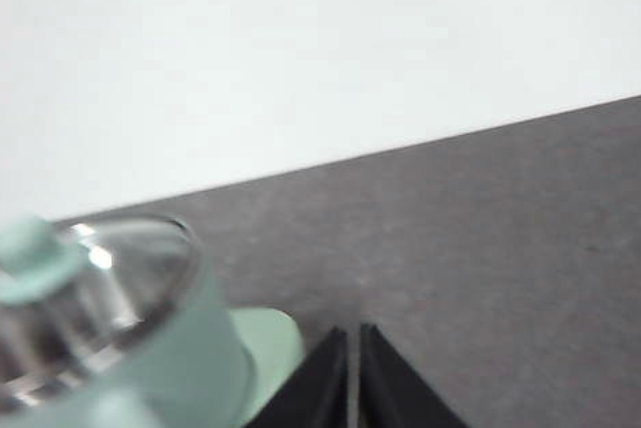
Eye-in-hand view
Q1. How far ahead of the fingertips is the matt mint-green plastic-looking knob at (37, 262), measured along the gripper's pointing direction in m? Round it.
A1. 0.17 m.

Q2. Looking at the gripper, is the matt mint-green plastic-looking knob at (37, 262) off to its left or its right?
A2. Left.

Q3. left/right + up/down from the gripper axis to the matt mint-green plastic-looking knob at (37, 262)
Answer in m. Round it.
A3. Left: 0.16 m, then down: 0.07 m.

